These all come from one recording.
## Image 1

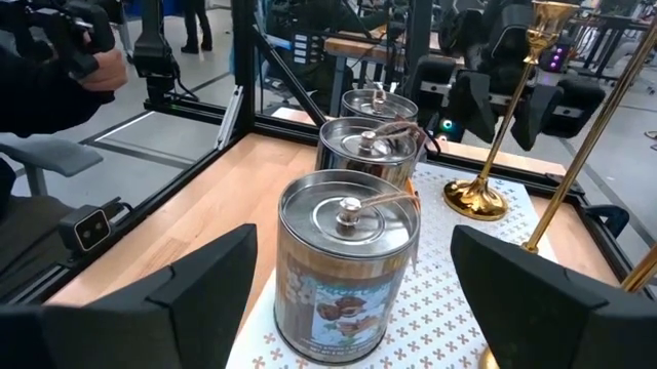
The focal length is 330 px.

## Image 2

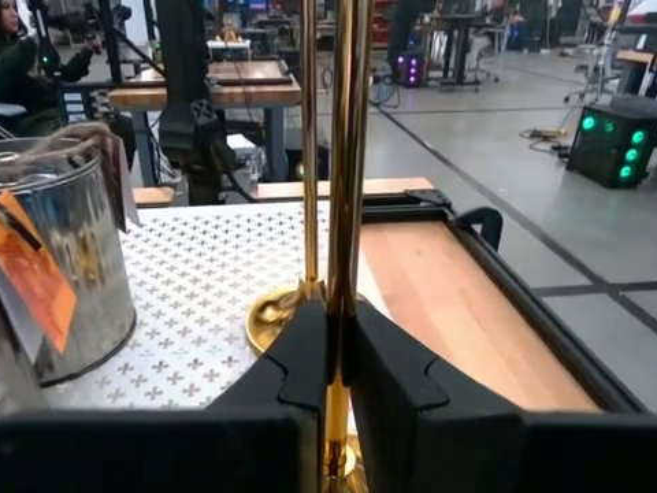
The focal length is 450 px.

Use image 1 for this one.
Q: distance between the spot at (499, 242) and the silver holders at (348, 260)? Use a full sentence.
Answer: The vector from the spot at (499, 242) to the silver holders at (348, 260) has a length of 73 millimetres.
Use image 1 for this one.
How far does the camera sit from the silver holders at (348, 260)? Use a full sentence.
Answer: The range from the camera to the silver holders at (348, 260) is 150 millimetres.
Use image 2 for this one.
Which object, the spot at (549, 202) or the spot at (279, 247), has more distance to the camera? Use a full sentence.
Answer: Of the spot at (549, 202) and the spot at (279, 247), the camera is farther from the spot at (549, 202).
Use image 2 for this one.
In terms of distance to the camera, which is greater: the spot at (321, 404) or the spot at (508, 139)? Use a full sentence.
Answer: Of the two, the spot at (321, 404) and the spot at (508, 139), the farther is the spot at (508, 139).
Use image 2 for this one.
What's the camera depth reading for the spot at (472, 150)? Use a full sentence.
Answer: Looking through the camera, the spot at (472, 150) is about 3947 millimetres away.
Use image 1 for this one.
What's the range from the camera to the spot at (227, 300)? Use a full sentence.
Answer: The image puts the spot at (227, 300) at a depth of 82 millimetres.
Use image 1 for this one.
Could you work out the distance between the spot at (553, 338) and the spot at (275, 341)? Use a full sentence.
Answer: distance from the spot at (553, 338) to the spot at (275, 341) is roughly 171 millimetres
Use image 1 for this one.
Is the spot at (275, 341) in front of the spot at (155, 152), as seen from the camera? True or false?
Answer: True
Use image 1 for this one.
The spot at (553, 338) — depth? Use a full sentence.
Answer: From where the picture was taken, the spot at (553, 338) is about 66 millimetres away.
